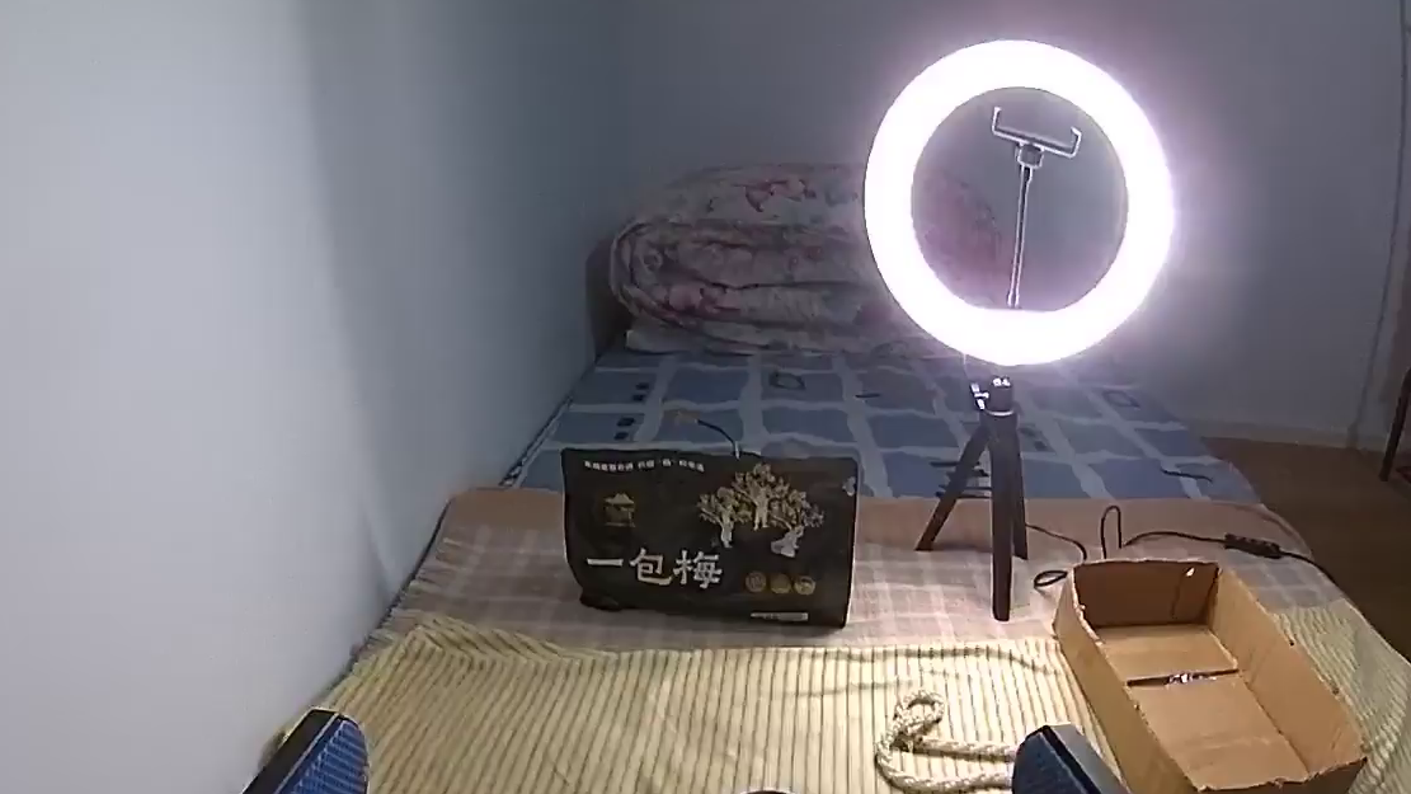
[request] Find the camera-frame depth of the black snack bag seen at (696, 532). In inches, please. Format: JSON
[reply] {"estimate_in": 25.1}
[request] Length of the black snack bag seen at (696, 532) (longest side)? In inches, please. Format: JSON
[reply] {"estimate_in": 9.4}
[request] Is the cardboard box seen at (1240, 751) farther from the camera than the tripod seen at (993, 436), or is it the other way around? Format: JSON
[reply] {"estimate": "tripod"}
